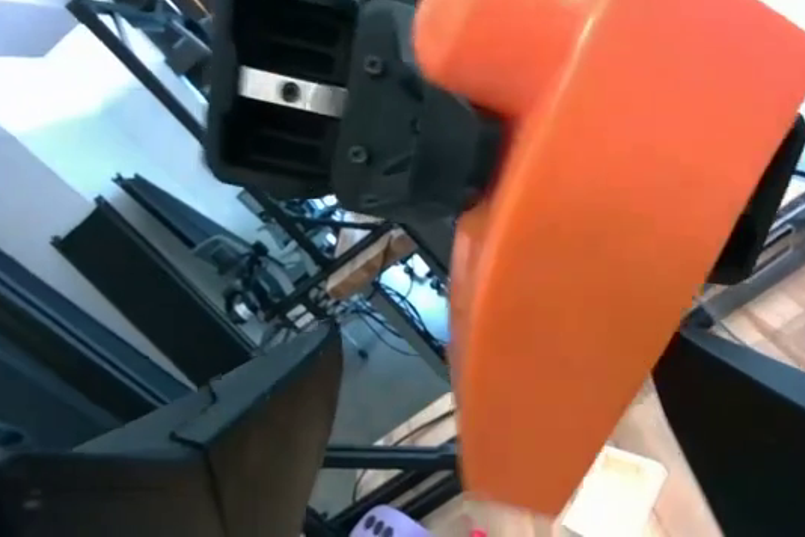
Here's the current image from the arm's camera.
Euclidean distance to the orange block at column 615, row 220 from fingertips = 0.047 m
